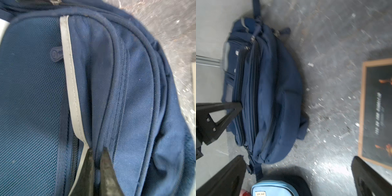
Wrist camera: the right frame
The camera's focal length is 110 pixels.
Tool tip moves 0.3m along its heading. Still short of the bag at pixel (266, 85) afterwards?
no
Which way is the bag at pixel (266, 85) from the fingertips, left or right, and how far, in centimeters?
left: 6.3
